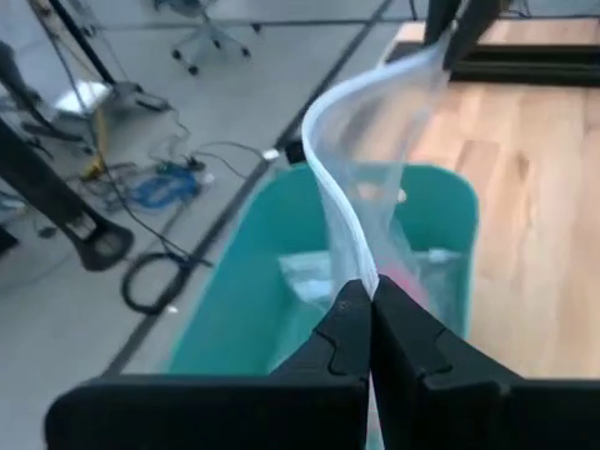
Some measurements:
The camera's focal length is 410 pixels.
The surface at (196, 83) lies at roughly 9.3 feet from the camera.
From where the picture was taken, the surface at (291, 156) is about 1.8 feet away.
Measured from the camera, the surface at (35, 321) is 5.9 feet away.
